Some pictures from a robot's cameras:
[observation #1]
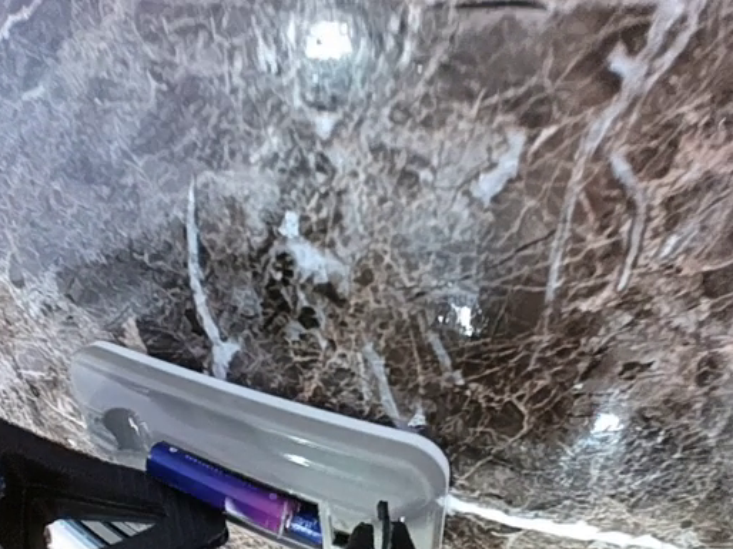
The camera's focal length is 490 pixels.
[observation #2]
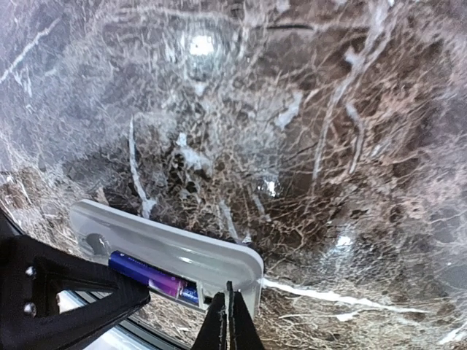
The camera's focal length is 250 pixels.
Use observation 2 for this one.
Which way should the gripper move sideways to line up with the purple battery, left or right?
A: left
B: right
A
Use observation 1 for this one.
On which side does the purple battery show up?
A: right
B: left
B
